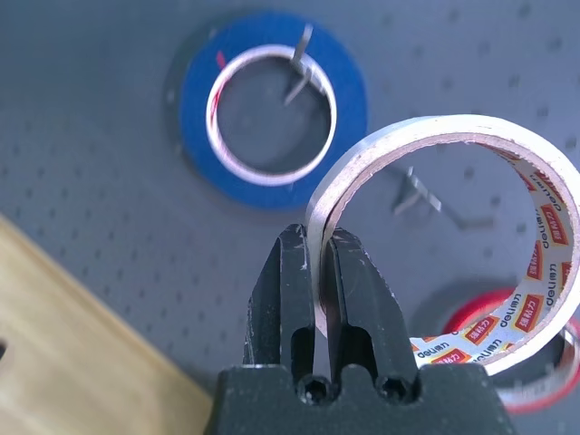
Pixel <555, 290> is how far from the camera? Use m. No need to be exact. 0.12 m
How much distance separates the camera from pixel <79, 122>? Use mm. 263 mm
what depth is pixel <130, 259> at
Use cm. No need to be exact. 29 cm
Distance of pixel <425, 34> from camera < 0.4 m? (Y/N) Y
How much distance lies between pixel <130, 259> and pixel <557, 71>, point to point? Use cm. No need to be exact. 31 cm
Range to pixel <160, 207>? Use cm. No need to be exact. 27 cm
